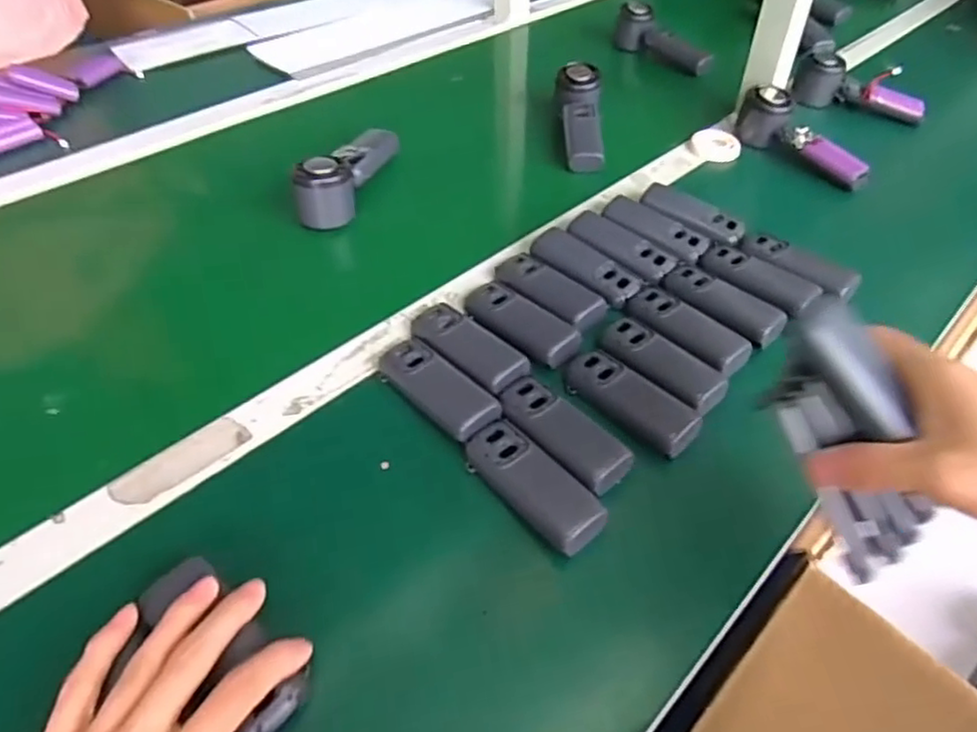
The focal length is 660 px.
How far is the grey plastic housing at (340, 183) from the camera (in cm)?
67.6
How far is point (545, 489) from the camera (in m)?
0.431
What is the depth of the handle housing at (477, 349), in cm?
52.4
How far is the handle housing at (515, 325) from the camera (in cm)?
54.5
